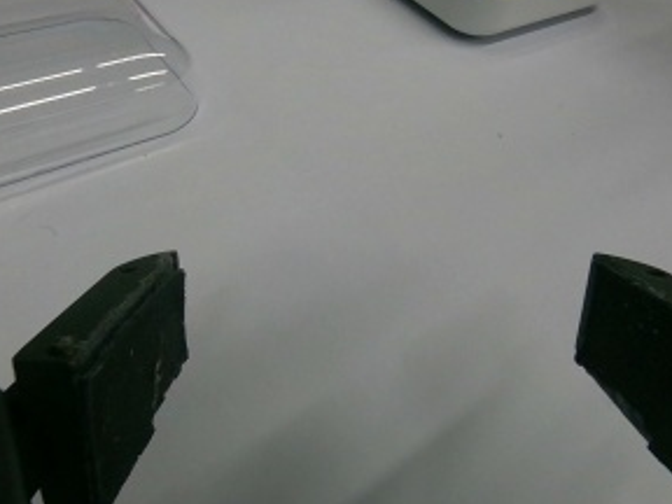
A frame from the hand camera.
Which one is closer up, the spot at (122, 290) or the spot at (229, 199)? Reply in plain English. The spot at (122, 290) is in front.
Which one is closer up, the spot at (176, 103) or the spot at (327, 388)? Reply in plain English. The spot at (327, 388) is in front.
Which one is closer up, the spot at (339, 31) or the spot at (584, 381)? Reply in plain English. The spot at (584, 381) is in front.
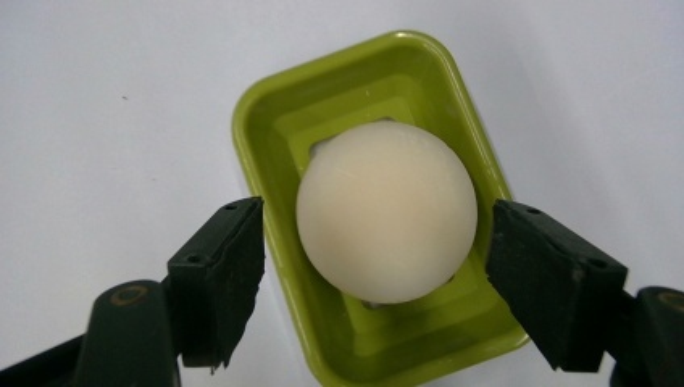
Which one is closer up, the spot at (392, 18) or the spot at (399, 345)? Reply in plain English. The spot at (399, 345) is in front.
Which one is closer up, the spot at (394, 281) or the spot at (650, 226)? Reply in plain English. The spot at (394, 281) is in front.
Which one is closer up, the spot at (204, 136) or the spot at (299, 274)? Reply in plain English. The spot at (299, 274) is in front.
